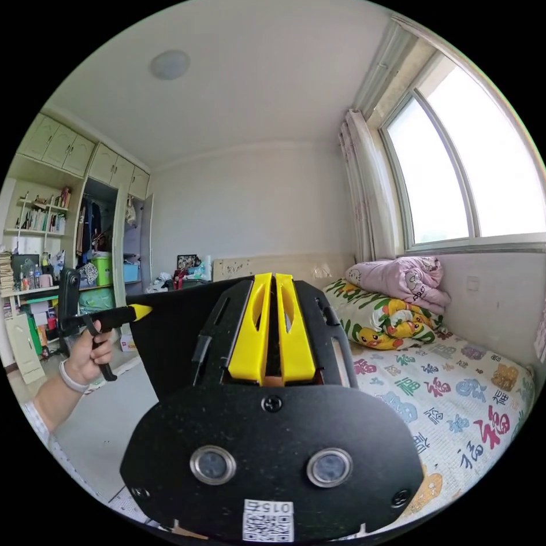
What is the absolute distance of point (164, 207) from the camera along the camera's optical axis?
2477 millimetres

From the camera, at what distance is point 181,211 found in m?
2.473

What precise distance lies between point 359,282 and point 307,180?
1.929 metres

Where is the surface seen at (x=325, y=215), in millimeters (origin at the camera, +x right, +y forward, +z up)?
(827, 2411, 906)

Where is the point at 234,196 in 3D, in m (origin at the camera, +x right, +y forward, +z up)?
(-0.618, 2.452, 1.239)

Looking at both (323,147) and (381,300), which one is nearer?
(381,300)

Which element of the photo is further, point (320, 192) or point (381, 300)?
point (320, 192)

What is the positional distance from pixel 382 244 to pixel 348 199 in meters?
1.197

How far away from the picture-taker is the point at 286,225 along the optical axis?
2437 millimetres

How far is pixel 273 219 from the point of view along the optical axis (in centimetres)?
244.2

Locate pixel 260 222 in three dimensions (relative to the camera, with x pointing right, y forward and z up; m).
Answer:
(-0.187, 2.449, 0.776)

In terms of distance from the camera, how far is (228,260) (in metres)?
2.443

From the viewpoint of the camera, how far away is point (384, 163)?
1545 millimetres

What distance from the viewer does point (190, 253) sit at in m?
2.470

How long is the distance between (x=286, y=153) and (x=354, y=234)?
5.918 feet

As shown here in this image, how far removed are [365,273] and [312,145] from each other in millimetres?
2547

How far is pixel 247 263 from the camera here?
2.438m

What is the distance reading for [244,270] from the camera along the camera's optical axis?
2.428 meters

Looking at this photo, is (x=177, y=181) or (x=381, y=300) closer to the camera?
(x=381, y=300)

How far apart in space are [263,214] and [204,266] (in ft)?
3.964

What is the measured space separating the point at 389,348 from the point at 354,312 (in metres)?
0.354
